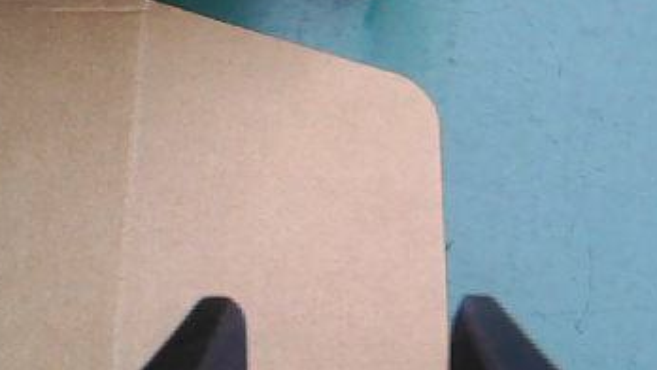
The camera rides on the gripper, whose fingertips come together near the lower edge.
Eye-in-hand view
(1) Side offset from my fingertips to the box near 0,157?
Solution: left: 10.8 centimetres
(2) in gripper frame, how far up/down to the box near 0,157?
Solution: down: 4.5 centimetres
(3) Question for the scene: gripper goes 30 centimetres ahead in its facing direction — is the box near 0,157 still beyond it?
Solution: no
